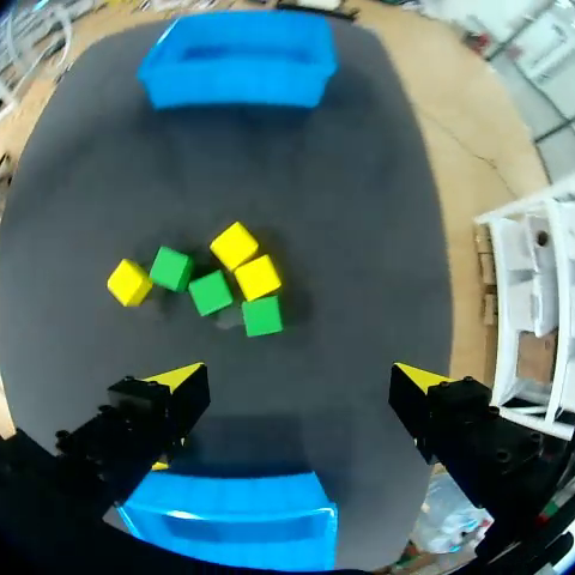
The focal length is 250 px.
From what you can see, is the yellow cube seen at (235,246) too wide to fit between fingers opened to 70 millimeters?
No
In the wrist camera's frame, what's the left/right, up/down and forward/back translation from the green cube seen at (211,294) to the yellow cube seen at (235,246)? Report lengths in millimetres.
Right by 19 millimeters; up by 40 millimeters; forward by 7 millimeters
